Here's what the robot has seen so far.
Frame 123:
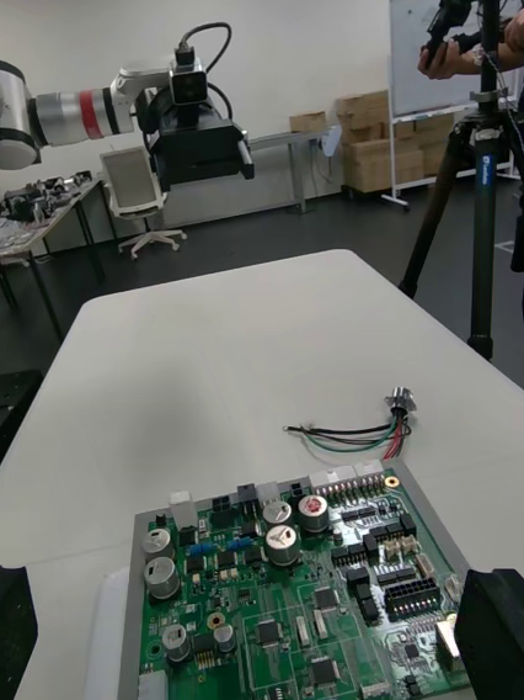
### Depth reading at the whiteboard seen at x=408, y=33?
The camera is 3927 millimetres from the whiteboard seen at x=408, y=33.

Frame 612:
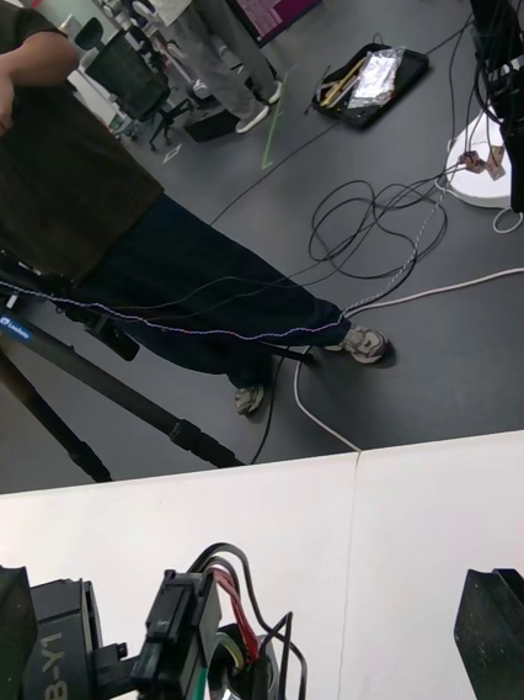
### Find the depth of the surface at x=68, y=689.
About 174 millimetres.

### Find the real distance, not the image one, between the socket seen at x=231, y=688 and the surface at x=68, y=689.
Around 70 millimetres, point to point.

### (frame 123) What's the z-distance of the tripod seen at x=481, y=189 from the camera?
Its depth is about 1018 millimetres.

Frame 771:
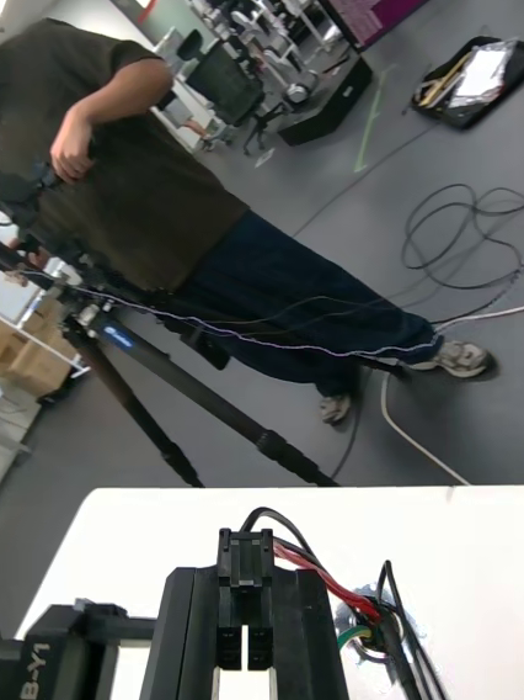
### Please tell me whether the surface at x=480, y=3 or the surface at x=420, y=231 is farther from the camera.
The surface at x=480, y=3 is more distant.

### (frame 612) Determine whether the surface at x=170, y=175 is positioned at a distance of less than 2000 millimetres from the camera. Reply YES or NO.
NO

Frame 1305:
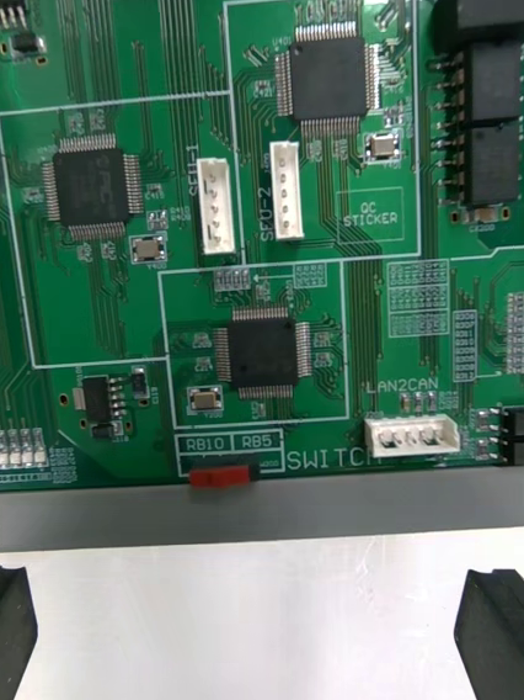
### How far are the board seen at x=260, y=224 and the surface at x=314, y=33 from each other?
Approximately 26 millimetres.

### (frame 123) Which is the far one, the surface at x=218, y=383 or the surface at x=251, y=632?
I'd go with the surface at x=218, y=383.

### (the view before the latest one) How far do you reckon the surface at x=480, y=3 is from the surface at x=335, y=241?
About 1566 millimetres, straight-line.

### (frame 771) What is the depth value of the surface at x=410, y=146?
Around 2251 millimetres.

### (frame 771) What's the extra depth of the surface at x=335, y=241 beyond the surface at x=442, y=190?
Around 414 millimetres, I think.

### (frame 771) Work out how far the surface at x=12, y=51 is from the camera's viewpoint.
Maybe 987 millimetres.

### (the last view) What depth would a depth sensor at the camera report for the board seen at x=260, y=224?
It's about 68 millimetres away.

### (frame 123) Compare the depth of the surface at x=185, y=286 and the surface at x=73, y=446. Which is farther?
the surface at x=185, y=286

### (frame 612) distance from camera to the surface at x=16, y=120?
The depth is 974 millimetres.

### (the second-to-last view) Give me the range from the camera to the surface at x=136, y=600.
Somewhere near 730 millimetres.

